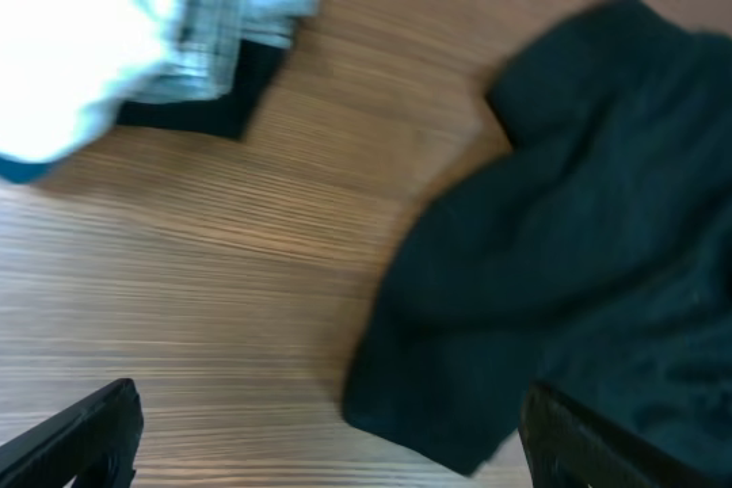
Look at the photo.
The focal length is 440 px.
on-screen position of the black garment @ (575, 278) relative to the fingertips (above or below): above
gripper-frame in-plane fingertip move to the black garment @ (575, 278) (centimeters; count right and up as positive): (19, -11)
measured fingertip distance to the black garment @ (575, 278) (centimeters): 32
